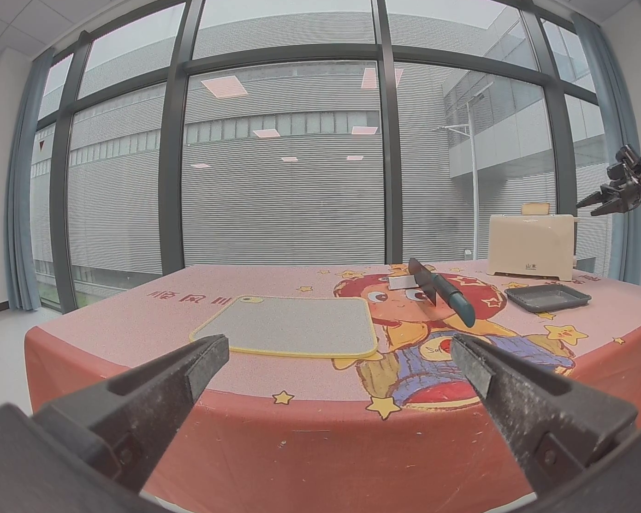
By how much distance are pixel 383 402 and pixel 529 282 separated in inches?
19.77

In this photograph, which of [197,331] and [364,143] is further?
[364,143]

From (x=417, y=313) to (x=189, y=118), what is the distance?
71.88 inches

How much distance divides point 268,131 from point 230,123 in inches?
10.87

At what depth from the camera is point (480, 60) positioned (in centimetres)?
111.2

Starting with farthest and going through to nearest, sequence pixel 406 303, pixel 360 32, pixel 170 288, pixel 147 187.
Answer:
pixel 147 187, pixel 360 32, pixel 170 288, pixel 406 303

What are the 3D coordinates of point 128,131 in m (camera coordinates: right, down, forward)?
(-1.523, -0.917, 1.423)

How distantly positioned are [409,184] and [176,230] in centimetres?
154.4

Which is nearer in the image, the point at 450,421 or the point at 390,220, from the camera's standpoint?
the point at 450,421

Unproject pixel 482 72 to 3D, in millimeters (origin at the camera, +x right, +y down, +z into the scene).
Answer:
(1136, -1244, 1160)

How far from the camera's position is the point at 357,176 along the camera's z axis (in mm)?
1393

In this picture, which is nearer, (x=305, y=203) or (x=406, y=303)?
(x=406, y=303)

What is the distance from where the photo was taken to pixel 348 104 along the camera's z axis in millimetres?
1319

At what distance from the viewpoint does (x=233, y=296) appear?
0.498 meters

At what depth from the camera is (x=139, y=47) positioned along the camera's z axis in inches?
50.03

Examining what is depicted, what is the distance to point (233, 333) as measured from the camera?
1.118 feet

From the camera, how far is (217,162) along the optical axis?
4.753ft

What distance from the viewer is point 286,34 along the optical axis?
123.5 cm

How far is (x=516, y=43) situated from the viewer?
3.415 ft

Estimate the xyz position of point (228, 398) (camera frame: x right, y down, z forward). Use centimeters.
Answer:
(-9.0, 14.1, 21.5)

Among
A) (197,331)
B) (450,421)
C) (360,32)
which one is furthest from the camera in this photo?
(360,32)

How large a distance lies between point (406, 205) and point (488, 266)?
0.907m

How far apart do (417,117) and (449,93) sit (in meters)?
0.315
